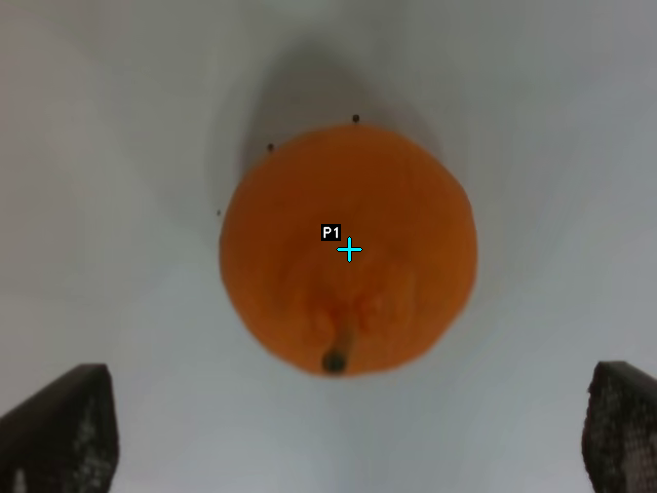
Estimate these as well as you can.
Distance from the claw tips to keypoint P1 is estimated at 55 mm.
